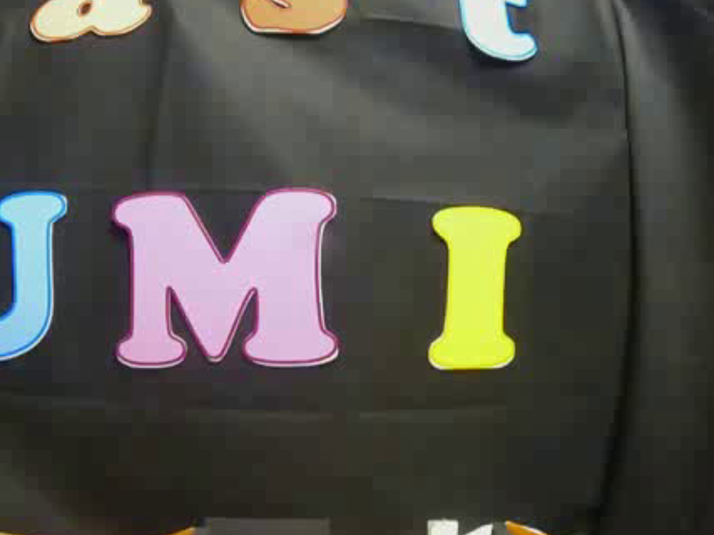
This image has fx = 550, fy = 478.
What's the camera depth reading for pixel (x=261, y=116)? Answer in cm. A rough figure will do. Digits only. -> 90
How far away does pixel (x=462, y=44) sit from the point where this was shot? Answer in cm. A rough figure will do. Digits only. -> 98
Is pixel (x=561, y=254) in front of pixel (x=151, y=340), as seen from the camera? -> no
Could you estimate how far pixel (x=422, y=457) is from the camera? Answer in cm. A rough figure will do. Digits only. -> 93
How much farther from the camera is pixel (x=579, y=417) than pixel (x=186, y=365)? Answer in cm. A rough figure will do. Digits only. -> 14
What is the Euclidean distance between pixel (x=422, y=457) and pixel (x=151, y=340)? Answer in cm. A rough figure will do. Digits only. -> 53
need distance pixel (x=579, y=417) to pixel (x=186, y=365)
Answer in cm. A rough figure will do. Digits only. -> 76
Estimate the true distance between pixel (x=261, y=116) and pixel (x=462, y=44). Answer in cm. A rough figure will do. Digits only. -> 42
